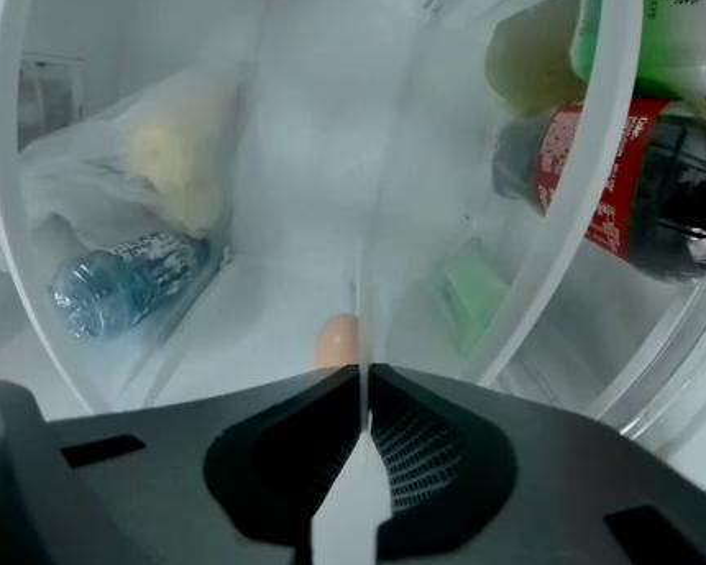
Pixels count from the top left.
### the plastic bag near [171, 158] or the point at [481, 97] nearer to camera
the plastic bag near [171, 158]

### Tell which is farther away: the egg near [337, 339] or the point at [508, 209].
the point at [508, 209]

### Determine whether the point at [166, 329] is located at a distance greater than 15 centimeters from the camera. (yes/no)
yes

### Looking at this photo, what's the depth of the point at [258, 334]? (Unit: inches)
around 10.0 inches

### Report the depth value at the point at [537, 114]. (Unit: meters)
around 0.146 meters

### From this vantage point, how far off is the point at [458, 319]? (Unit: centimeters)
around 30.6 centimeters

